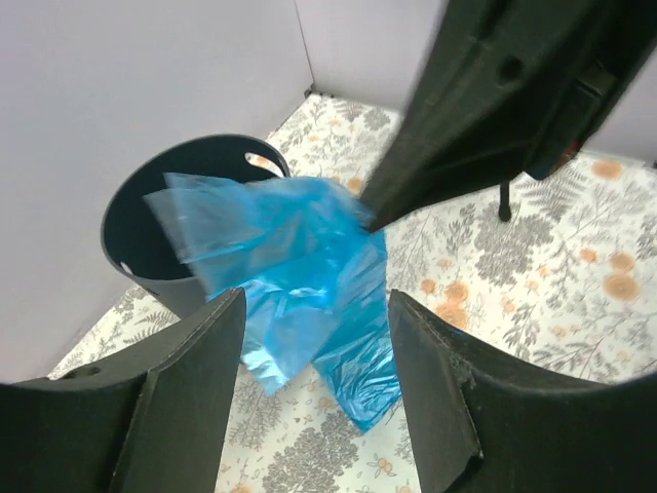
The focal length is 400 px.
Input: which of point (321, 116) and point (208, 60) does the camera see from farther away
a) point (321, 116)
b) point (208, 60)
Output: a)
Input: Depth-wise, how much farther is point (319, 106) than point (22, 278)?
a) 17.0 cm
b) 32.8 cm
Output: b)
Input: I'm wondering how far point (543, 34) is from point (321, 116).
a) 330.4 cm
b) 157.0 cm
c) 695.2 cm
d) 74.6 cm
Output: d)
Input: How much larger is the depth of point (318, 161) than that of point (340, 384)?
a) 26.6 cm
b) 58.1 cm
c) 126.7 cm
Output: a)
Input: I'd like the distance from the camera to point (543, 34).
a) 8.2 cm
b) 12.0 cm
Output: b)
